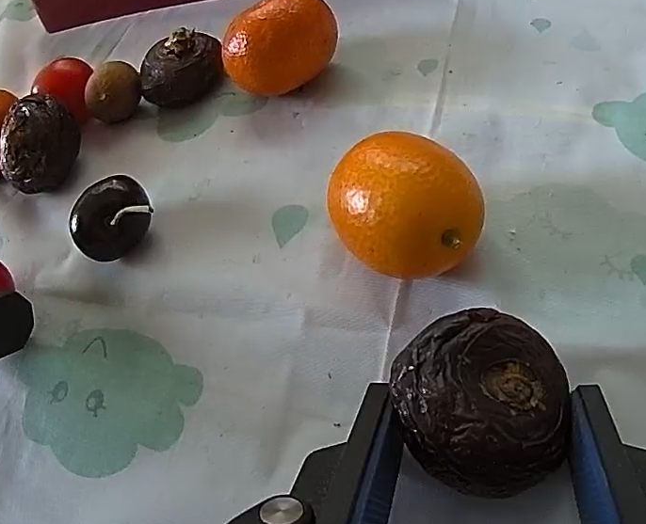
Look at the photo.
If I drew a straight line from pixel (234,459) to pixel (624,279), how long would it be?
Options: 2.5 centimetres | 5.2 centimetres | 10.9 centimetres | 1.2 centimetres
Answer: 10.9 centimetres
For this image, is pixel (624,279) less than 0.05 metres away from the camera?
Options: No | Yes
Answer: No
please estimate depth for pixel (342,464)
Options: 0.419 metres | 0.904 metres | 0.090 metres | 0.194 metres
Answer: 0.090 metres
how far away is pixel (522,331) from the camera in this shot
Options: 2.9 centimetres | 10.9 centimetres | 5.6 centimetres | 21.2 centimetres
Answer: 10.9 centimetres
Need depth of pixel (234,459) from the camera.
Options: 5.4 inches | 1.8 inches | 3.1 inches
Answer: 5.4 inches
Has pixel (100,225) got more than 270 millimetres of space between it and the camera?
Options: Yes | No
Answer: No
